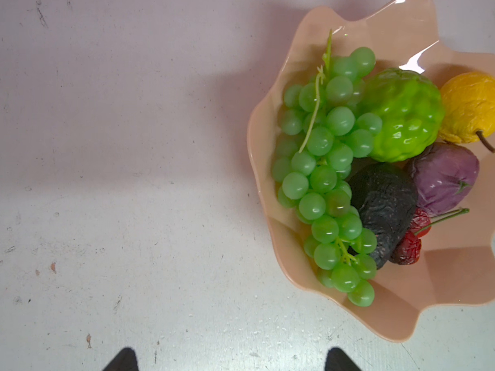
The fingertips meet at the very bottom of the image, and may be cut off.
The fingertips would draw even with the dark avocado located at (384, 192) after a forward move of 14 cm.
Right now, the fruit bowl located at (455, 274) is 24 cm from the gripper tips.
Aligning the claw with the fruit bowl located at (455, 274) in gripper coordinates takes 20 cm to the right and 6 cm down.
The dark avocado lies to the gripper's right.
